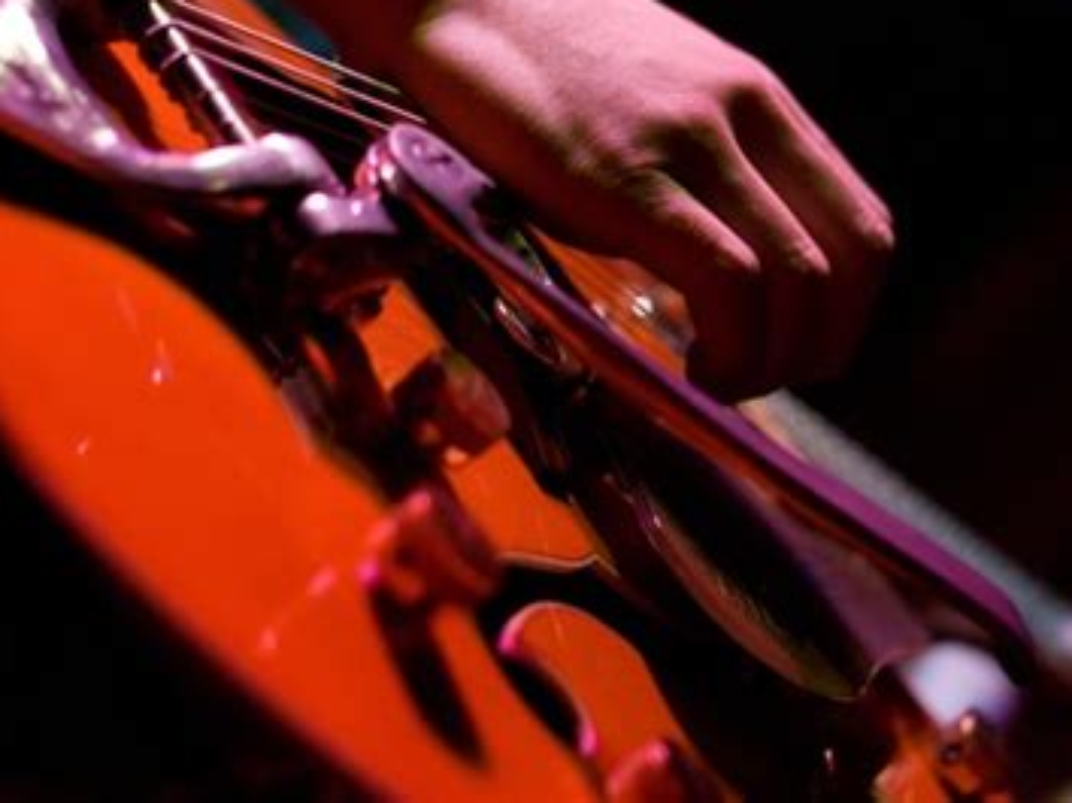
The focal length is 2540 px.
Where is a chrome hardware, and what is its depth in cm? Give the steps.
Location: (667, 398)
Edge pixels: (370, 156), (1031, 659)
Size in the image = √((1031 − 370)² + (659 − 156)²) = 831 px
Actual size ≈ 16.0 cm
Depth = focal length × actual size ÷ size in the image = 2540 × 16.0 ÷ 831 = 48.9 cm
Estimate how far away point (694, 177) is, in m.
0.571
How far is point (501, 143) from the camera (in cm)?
57.1
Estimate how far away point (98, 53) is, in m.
0.517
